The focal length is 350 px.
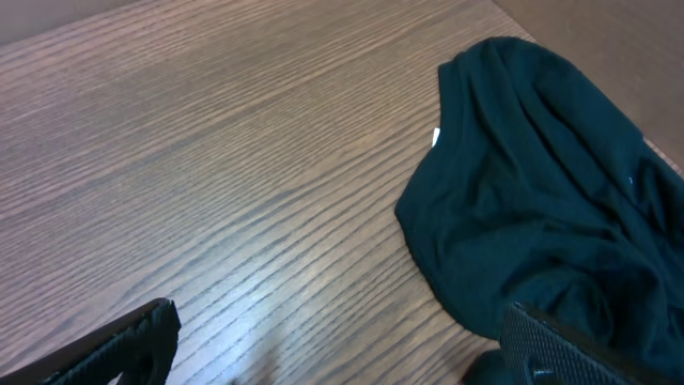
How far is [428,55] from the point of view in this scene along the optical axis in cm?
36.3

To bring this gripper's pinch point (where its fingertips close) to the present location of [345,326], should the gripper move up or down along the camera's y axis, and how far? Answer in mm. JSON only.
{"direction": "down", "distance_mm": 61}

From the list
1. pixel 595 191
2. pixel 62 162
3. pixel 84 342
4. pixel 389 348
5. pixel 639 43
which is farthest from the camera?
pixel 639 43

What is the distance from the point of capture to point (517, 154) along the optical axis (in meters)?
0.302

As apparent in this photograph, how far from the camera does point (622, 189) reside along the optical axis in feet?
0.963

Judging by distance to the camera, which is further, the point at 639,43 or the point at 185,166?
the point at 639,43

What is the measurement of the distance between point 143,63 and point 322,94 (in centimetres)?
16.6

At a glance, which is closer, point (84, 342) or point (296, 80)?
point (84, 342)

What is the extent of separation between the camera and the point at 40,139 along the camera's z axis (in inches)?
10.77

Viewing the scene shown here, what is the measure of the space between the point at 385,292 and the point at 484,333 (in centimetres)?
7.6

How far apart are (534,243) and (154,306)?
0.258 meters

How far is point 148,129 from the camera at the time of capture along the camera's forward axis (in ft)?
0.947

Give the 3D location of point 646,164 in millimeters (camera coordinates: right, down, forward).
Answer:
(271, -24, 302)

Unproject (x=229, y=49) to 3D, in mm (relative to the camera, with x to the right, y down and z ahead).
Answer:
(-106, -137, 335)

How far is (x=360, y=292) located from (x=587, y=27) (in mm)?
348

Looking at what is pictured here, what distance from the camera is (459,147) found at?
311 millimetres

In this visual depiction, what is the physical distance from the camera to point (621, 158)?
30.1cm

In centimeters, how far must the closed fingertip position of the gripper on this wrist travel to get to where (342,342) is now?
16.0

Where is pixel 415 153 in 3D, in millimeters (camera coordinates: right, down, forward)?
(68, -33, 311)

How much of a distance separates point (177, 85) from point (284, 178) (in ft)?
0.439

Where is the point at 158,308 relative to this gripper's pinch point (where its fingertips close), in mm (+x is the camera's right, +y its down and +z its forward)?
(-45, -5, -9)

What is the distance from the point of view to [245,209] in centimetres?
27.0

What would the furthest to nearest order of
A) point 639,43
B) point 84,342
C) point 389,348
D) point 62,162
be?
point 639,43 → point 62,162 → point 389,348 → point 84,342

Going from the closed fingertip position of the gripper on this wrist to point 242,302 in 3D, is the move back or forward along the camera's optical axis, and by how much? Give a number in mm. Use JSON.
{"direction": "forward", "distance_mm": 148}

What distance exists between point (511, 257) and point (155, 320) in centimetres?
24.0

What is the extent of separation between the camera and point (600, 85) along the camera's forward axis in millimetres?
358

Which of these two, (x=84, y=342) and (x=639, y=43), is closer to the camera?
(x=84, y=342)
